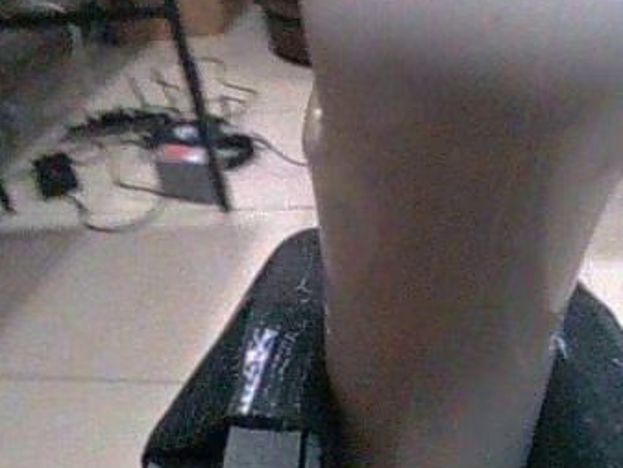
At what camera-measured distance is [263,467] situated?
59 mm

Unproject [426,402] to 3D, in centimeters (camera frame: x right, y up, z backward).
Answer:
(0.9, -1.3, -6.0)

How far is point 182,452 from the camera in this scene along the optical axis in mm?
64

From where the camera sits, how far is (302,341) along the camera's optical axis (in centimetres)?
6.5

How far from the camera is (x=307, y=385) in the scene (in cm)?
6.3

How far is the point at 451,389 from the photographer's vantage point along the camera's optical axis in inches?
2.30

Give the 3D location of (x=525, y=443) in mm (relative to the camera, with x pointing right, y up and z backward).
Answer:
(19, -19, -68)

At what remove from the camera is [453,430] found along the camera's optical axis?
6.1 cm

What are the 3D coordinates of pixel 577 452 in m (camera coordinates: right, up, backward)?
(0.023, -0.019, -0.064)

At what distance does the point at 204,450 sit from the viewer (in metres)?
0.062

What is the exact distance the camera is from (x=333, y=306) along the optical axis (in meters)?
0.060

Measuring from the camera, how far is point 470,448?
2.49 inches
